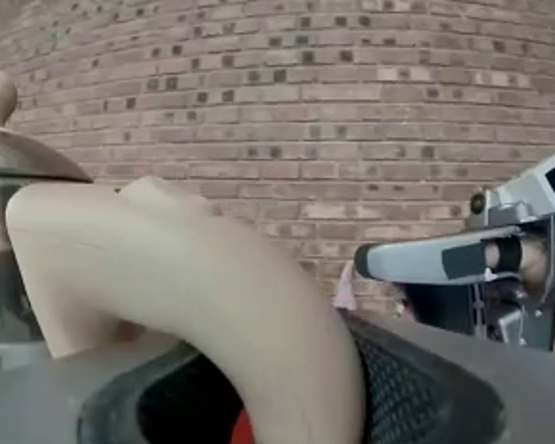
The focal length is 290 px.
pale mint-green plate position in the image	No pale mint-green plate in this image
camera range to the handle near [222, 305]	2.7 in
